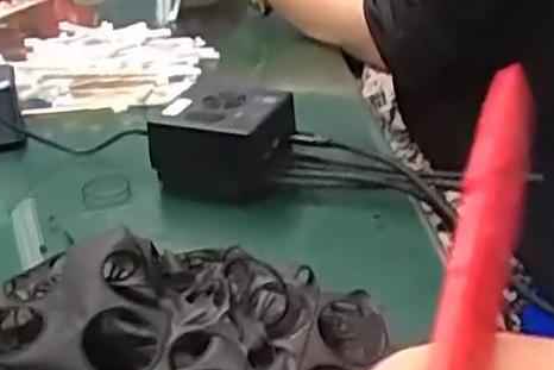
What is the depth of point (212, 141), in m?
0.537
